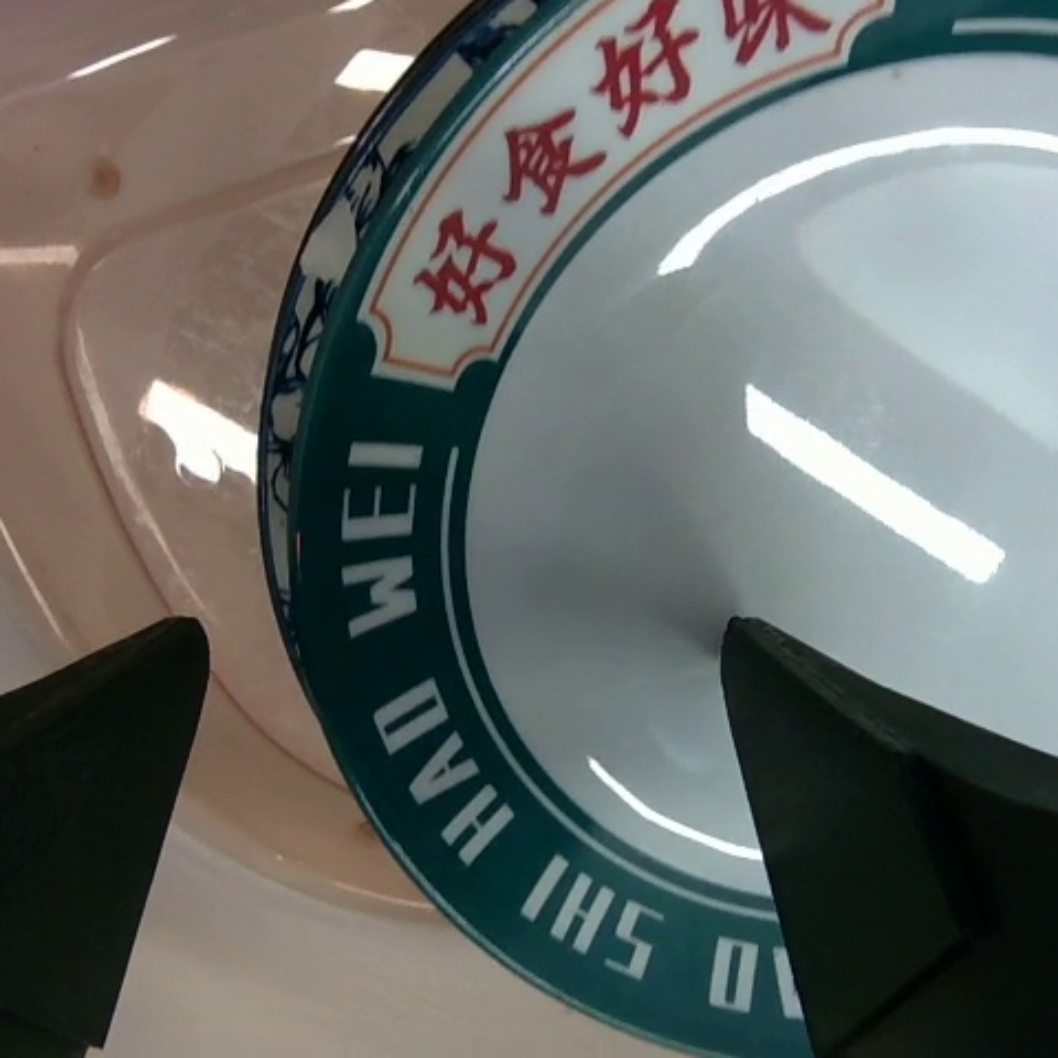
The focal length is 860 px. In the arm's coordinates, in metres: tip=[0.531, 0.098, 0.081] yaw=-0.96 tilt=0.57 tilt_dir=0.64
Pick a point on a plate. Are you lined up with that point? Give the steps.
Plate: pixel (770, 309)
Where the gripper would land: (461, 635)
Offset right in the image ≈ 0.051 m
Offset up in the image ≈ 0.053 m
Image right, in the arm's axes = (cos(yaw), sin(yaw)) = (cos(-0.96), sin(-0.96)) = (0.574, -0.819)
Image up, in the arm's axes = (-sin(yaw), cos(yaw)) = (0.819, 0.574)
Move = offset right · image right + offset up · image up = 0.051 · (0.574, -0.819) + 0.053 · (0.819, 0.574) = (0.073, -0.011) m
Goal = tip + move = (0.531, 0.098) + (0.073, -0.011) = (0.604, 0.087) m
Distance to move = √(0.073² + (-0.011)²) = 0.074 m
Lined up (within 0.02 m)? 0.074 ≥ 0.02, so no
